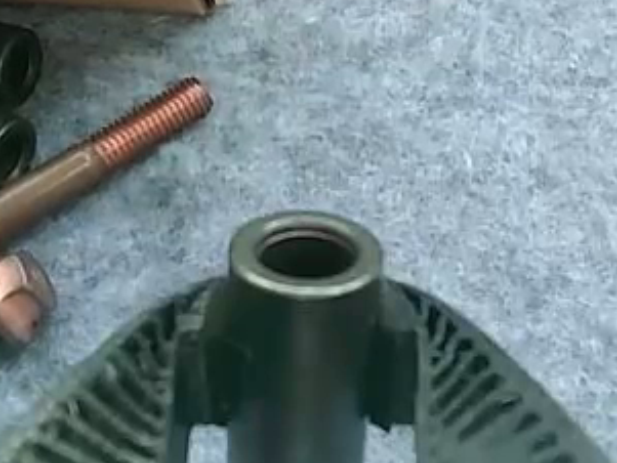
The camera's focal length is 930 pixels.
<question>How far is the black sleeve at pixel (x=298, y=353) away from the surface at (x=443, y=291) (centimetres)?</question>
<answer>Approx. 8.6 centimetres</answer>
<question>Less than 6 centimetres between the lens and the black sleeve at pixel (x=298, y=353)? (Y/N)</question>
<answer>N</answer>
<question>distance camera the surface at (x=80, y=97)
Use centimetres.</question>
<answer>Approx. 21.6 centimetres</answer>
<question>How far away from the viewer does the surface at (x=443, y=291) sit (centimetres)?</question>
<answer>Approx. 19.3 centimetres</answer>
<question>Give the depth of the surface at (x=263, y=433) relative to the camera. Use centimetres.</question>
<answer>Approx. 12.0 centimetres</answer>
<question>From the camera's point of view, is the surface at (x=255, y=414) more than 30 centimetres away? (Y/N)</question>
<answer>N</answer>
